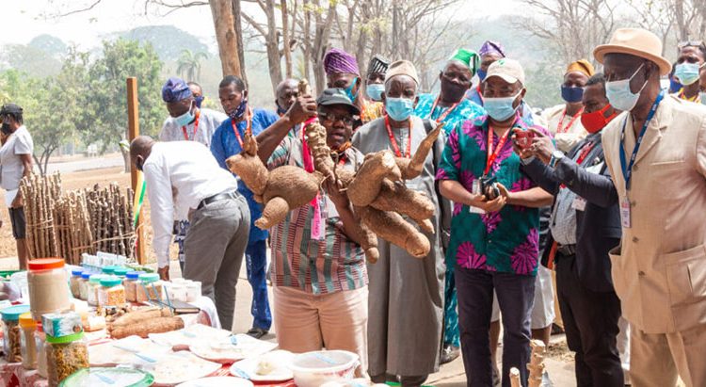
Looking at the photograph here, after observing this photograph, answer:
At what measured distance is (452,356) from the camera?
16.2ft

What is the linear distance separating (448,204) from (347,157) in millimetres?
1684

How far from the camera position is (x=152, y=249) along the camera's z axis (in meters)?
11.3

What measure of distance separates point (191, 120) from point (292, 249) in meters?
3.00

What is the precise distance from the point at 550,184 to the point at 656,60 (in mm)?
731

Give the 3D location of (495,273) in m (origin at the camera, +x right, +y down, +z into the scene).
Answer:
(0.73, 0.41, 3.62)

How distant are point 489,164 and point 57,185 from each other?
166 inches

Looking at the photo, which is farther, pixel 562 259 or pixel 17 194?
pixel 17 194

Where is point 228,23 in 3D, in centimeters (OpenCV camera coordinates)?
(-148, -202, 843)

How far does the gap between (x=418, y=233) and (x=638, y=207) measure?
1774 millimetres

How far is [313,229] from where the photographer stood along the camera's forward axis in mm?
2148

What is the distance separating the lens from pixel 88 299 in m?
3.48

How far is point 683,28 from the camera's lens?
20.7 meters

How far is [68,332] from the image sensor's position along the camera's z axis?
233 centimetres

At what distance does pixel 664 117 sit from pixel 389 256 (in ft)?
5.69

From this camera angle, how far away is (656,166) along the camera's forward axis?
9.75 feet

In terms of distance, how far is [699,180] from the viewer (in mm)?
2953

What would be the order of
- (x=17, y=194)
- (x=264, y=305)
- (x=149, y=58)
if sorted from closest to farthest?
(x=264, y=305) → (x=17, y=194) → (x=149, y=58)

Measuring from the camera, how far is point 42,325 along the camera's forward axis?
2395 mm

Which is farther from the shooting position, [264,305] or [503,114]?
[264,305]

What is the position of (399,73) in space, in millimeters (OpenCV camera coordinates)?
(260, -666, 3955)

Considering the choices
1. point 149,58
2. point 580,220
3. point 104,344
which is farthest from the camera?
point 149,58

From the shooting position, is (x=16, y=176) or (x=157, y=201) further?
(x=16, y=176)
